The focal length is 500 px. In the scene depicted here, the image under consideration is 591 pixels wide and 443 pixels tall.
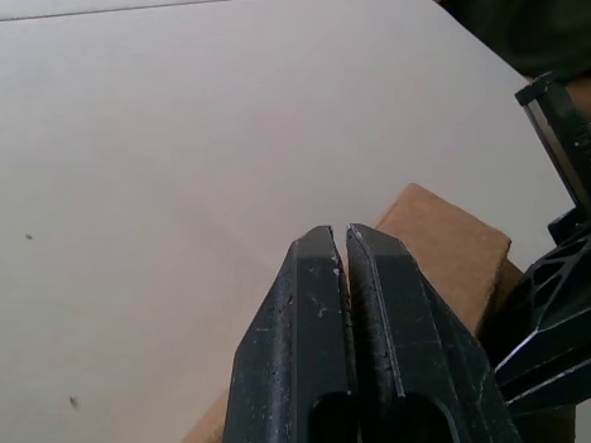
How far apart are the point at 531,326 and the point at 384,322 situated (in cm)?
5.9

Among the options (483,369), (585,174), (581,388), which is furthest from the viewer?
(585,174)

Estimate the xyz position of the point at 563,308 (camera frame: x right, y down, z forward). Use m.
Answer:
(0.059, 0.019, 0.109)

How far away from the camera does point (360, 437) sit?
0.066 m

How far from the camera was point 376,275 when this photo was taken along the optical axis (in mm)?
74

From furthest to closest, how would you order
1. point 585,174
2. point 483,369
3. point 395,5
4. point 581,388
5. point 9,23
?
point 395,5 > point 9,23 > point 585,174 > point 581,388 > point 483,369

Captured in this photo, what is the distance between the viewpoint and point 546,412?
11.0 centimetres

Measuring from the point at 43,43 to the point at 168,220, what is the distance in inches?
4.06

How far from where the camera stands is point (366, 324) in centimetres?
7.0

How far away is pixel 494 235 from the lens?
128 mm

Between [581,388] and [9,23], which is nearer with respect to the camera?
[581,388]

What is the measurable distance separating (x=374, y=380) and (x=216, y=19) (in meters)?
0.270

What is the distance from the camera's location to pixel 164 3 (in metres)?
0.279

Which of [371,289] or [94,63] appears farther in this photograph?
[94,63]

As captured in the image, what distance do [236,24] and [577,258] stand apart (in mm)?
241

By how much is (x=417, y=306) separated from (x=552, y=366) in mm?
55

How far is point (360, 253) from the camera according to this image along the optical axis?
83mm

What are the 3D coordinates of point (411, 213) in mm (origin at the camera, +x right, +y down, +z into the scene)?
(32, -2, 139)

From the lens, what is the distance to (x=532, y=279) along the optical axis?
0.125 metres

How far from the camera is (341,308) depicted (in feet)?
0.226

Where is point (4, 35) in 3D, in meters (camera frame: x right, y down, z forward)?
(-0.122, -0.077, 0.202)
